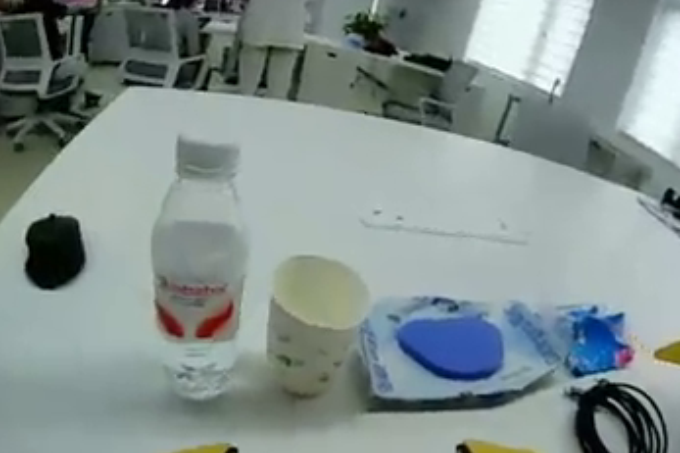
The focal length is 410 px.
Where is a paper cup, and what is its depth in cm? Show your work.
Position in the image: (322, 299)
Edges: (308, 394), (325, 260)
Apparent span = sqrt((325 - 308)^2 + (394 - 260)^2) = 135 px
Actual span: about 9.7 cm
Depth = focal length * actual span / apparent span = 410 * 9.7 / 135 = 29.5 cm
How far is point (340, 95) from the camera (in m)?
3.19
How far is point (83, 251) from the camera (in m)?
0.33
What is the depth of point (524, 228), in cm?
68.4
